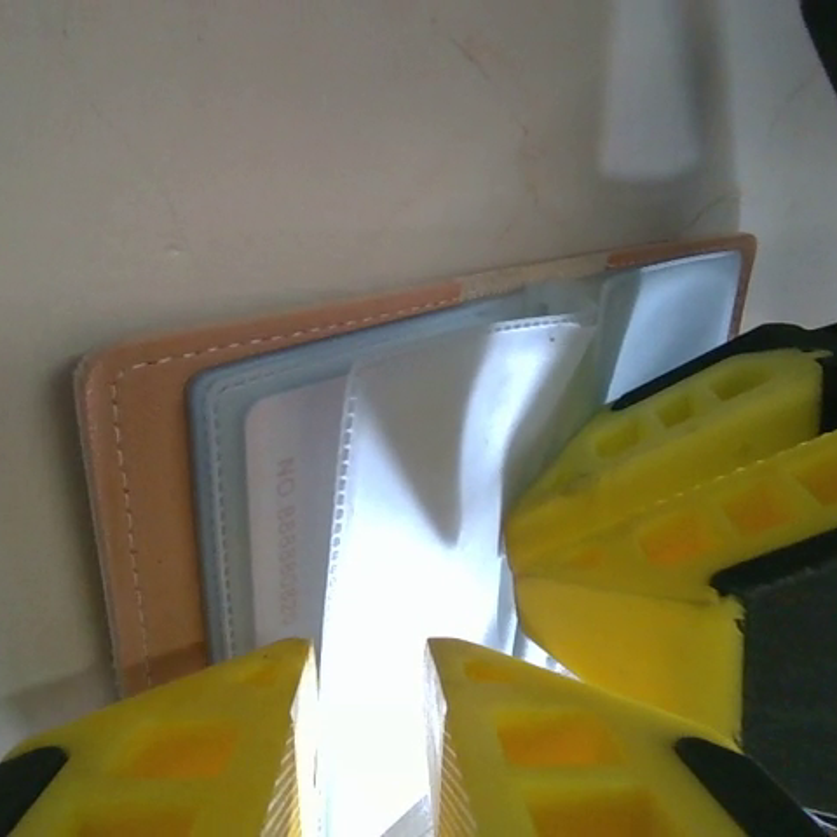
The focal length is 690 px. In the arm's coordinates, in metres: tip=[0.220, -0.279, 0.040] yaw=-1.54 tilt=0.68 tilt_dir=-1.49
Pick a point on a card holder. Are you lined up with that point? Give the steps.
Card holder: pixel (140, 506)
Going straight down, the gripper lands at: (308, 618)
Offset right in the picture ≈ -0.021 m
Offset up in the picture ≈ 0.027 m
Picture right, in the arm's axes = (cos(yaw), sin(yaw)) = (cos(-1.54), sin(-1.54)) = (0.031, -1.000)
Picture up, in the arm's axes = (-sin(yaw), cos(yaw)) = (1.000, 0.031)
Move = offset right · picture right + offset up · picture up = -0.021 · (0.031, -1.000) + 0.027 · (1.000, 0.031) = (0.026, 0.022) m
Target = tip + move = (0.220, -0.279) + (0.026, 0.022) = (0.246, -0.257) m
Distance to move = √(0.026² + 0.022²) = 0.034 m
Lined up (within 0.02 m)? 0.034 ≥ 0.02, so no
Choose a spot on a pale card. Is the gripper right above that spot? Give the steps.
Pale card: pixel (281, 523)
Going straight down, the gripper lands at: (308, 618)
Offset right in the picture ≈ -0.003 m
Offset up in the picture ≈ 0.019 m
Picture right, in the arm's axes = (cos(yaw), sin(yaw)) = (cos(-1.54), sin(-1.54)) = (0.031, -1.000)
Picture up, in the arm's axes = (-sin(yaw), cos(yaw)) = (1.000, 0.031)
Move = offset right · picture right + offset up · picture up = -0.003 · (0.031, -1.000) + 0.019 · (1.000, 0.031) = (0.019, 0.004) m
Target = tip + move = (0.220, -0.279) + (0.019, 0.004) = (0.239, -0.275) m
Distance to move = √(0.019² + 0.004²) = 0.019 m
Lined up (within 0.02 m)? 0.019 < 0.02, so yes
